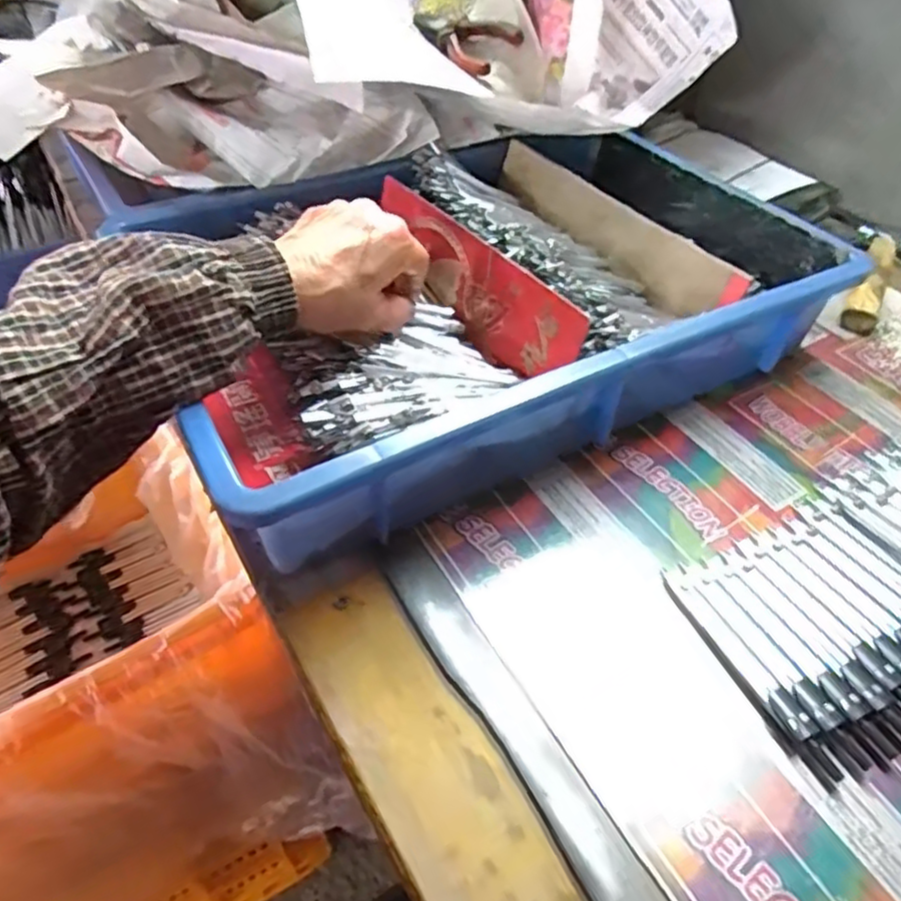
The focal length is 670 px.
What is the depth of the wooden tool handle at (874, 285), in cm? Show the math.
Edges: (886, 234), (854, 334)
Physical size: about 8.5 cm
Size in pixels = sqrt((886 - 854)^2 + (334 - 234)^2) = 105 px
Depth = focal length * physical size / size in pixels = 670 * 8.5 / 105 = 54.2 cm
